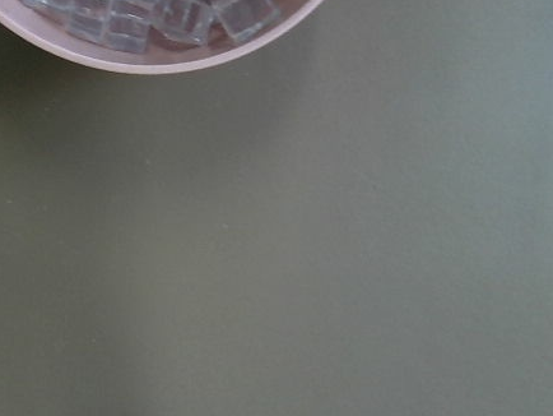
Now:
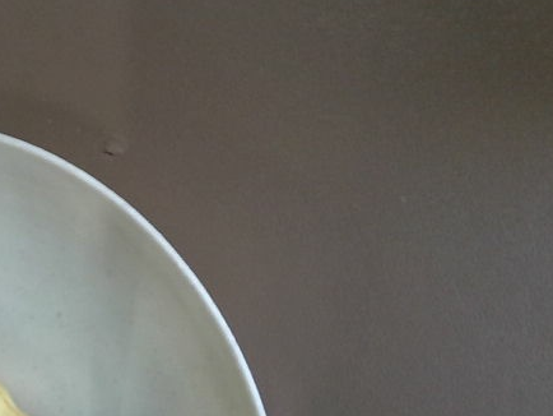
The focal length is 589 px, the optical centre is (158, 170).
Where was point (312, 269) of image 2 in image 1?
out of view
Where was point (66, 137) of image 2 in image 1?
out of view
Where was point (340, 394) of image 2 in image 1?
out of view
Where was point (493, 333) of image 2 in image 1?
out of view
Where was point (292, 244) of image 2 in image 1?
out of view
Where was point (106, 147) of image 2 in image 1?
out of view
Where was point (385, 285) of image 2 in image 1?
out of view
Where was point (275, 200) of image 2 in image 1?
out of view
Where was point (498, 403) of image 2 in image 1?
out of view
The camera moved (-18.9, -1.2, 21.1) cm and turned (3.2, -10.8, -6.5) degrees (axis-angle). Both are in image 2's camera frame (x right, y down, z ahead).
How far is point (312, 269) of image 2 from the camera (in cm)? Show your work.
Match in image 1: out of view, so can't triangulate
Estimated depth: about 16.3 cm
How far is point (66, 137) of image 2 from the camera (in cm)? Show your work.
Match in image 1: out of view, so can't triangulate
Estimated depth: about 17.7 cm
